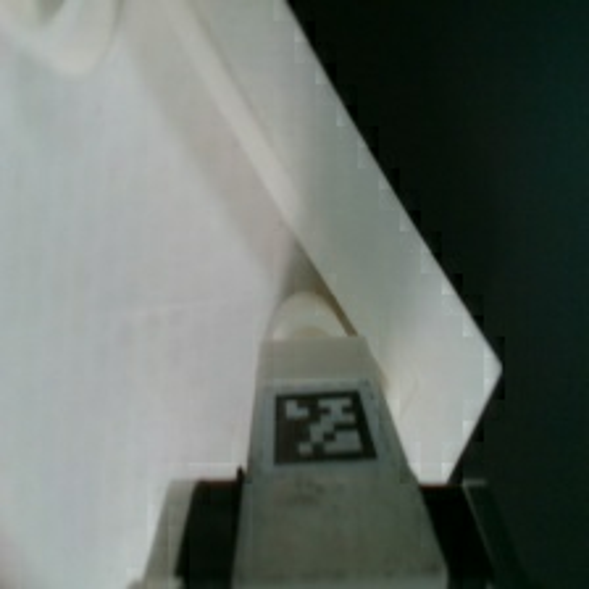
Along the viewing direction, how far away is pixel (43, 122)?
15.2 centimetres
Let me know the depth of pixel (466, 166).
16.0 centimetres
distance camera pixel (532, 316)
16.5 centimetres
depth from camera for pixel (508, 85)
15.9 centimetres
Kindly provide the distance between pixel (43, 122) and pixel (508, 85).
17.4 centimetres
